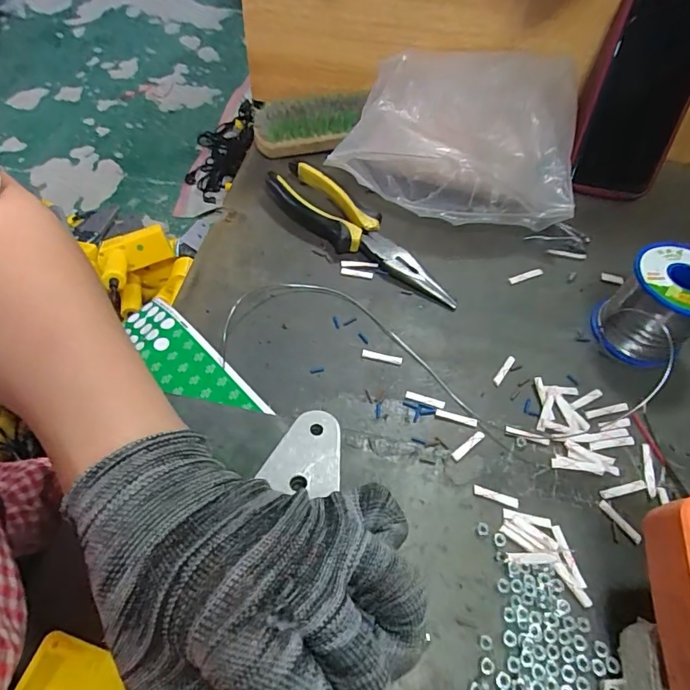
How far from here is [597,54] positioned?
17.07 inches

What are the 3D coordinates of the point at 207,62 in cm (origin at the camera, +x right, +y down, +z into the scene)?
(-63.9, -131.6, 217.8)

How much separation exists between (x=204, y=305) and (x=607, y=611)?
31.6cm

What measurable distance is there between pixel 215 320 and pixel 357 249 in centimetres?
13.0

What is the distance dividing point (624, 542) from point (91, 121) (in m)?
2.13

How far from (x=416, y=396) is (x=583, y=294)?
0.596 feet

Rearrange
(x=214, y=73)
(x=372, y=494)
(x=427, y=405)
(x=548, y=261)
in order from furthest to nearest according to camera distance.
(x=214, y=73), (x=548, y=261), (x=427, y=405), (x=372, y=494)

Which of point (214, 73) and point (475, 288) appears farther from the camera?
point (214, 73)

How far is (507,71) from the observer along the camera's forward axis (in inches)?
16.57

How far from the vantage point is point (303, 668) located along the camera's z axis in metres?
0.14

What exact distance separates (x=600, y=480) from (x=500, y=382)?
0.09 meters

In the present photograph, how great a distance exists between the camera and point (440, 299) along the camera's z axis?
371mm

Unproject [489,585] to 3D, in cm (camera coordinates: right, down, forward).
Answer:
(7.9, 13.2, 25.6)

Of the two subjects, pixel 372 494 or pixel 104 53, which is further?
pixel 104 53

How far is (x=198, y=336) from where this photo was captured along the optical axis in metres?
0.33

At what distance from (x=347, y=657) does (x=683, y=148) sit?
59.0 centimetres

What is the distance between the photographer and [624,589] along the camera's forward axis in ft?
0.84

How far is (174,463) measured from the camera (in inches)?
7.63

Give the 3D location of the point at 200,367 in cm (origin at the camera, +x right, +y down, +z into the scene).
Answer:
(-9.9, 1.5, 31.9)

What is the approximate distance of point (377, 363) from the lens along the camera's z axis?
33.4 cm

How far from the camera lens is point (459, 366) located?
341 millimetres

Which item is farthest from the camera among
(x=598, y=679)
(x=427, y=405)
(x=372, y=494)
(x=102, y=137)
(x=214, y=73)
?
(x=214, y=73)

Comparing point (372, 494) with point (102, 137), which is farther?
point (102, 137)
